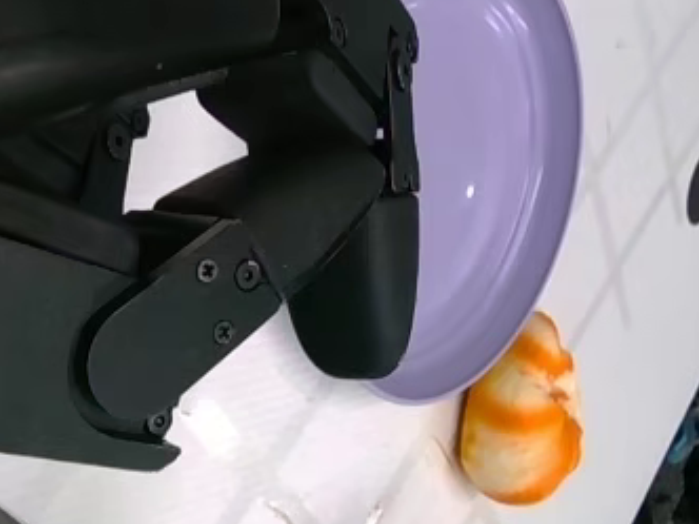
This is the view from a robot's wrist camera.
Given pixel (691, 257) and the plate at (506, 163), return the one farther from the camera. Pixel (691, 257)
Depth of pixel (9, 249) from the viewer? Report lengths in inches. Around 3.3 in
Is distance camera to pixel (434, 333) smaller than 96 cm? Yes
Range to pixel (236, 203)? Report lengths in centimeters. Around 11.3 cm
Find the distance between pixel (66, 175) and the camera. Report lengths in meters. Around 0.097 m
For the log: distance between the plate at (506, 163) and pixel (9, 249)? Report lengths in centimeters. Around 36.9 cm
